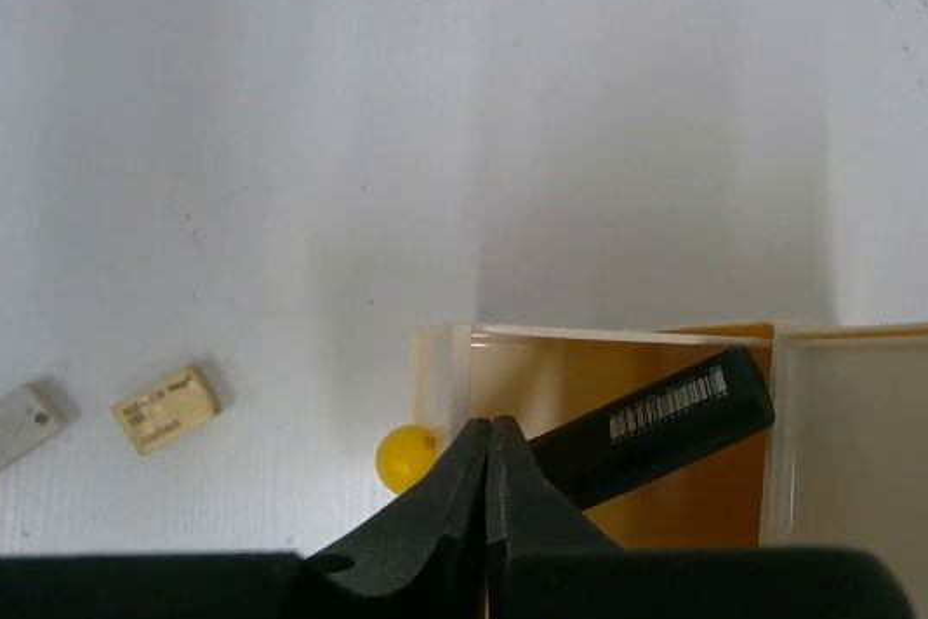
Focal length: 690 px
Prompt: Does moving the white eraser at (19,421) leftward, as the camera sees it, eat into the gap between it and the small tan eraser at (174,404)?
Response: no

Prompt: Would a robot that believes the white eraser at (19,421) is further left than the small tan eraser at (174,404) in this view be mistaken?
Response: no

